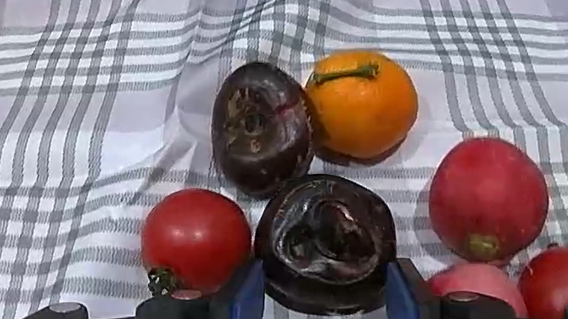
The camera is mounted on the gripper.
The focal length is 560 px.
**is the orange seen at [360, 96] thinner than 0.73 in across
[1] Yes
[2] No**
2

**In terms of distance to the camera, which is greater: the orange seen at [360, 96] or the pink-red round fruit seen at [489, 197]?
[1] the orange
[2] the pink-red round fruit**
1

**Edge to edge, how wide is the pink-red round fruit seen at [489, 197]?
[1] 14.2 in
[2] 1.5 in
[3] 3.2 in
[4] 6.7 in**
2

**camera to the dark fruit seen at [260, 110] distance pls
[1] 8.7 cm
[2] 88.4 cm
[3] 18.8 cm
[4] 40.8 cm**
3

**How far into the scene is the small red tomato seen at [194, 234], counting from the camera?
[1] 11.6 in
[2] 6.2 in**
2

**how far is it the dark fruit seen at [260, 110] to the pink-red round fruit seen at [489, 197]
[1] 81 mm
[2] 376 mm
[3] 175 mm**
1

